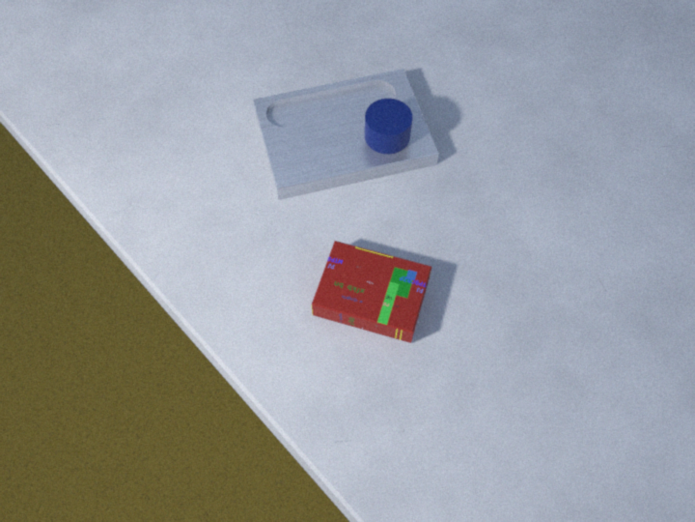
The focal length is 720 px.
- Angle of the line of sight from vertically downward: 29°
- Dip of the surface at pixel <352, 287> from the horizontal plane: 0°
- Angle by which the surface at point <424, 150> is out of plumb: 89°
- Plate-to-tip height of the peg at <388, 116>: 0.7 inches
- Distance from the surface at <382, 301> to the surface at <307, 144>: 4.7 inches
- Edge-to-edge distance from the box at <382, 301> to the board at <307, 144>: 1.8 inches
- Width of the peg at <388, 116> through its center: 1.2 inches
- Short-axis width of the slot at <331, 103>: 0.9 inches
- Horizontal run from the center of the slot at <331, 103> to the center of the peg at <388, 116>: 1.8 inches
